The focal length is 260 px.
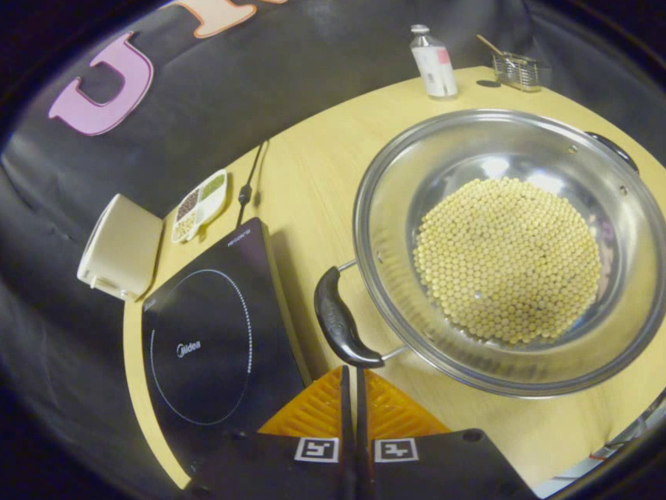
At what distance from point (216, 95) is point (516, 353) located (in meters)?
0.647

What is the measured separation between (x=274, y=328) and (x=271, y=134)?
50.4cm

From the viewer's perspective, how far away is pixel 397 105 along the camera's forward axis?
1.327 feet

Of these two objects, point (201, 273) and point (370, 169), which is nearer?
point (370, 169)

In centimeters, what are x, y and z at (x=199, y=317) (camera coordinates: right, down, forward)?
(-14.6, 7.9, 23.4)

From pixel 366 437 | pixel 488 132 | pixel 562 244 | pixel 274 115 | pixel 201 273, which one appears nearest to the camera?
pixel 366 437

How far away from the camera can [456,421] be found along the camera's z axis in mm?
142

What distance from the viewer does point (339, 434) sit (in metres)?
0.071

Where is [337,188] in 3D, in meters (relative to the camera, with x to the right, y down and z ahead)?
(0.005, -0.097, 0.340)

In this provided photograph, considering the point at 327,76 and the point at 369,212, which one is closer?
the point at 369,212

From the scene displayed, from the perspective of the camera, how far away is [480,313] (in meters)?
0.184

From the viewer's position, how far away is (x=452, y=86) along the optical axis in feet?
1.052

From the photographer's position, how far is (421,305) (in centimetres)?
19.9

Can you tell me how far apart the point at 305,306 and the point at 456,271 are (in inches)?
6.37

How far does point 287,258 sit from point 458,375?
0.244m

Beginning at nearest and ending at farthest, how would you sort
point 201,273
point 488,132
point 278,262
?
point 488,132 < point 201,273 < point 278,262

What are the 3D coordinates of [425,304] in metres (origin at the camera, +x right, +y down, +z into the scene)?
(0.081, 0.053, 0.204)

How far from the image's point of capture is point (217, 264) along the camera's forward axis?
26.4 centimetres

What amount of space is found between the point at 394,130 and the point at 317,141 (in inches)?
5.82

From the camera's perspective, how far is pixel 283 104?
1.497ft

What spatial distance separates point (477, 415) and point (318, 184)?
376 mm

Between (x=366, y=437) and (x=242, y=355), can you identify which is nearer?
(x=366, y=437)

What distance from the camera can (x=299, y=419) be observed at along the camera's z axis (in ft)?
0.268
